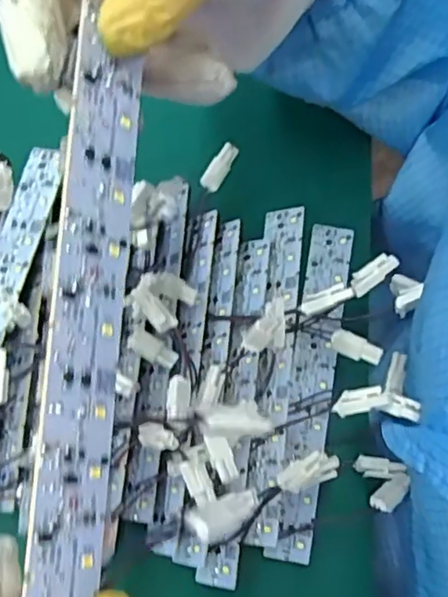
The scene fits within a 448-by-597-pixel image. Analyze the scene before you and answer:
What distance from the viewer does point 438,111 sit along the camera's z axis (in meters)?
0.361

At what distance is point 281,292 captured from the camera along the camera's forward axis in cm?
34.9

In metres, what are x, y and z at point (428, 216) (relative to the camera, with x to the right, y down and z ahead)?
(0.121, -0.046, 0.374)

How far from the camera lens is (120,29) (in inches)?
6.99

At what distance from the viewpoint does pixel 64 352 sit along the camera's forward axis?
157 mm

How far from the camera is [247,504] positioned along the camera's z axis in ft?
0.881

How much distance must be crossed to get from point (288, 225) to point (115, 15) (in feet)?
0.655

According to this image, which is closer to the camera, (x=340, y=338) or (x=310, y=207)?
(x=340, y=338)

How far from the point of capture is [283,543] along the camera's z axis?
30.4 centimetres

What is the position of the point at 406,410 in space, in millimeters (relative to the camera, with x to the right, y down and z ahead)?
(86, 56, 285)

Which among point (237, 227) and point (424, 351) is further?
point (237, 227)

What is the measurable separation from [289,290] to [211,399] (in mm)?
82

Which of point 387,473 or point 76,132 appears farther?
point 387,473

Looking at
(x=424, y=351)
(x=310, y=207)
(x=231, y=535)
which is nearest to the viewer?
(x=424, y=351)

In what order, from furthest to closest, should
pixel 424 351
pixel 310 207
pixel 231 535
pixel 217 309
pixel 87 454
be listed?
pixel 310 207 → pixel 217 309 → pixel 231 535 → pixel 424 351 → pixel 87 454

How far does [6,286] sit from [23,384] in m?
0.054

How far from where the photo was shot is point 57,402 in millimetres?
151

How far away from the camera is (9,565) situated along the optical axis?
0.542ft

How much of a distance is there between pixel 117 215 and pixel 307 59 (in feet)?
0.550

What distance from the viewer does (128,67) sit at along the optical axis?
0.625 feet

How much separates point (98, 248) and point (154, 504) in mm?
177

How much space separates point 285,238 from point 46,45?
208 mm

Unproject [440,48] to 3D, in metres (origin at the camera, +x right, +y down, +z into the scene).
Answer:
(0.105, -0.120, 0.320)
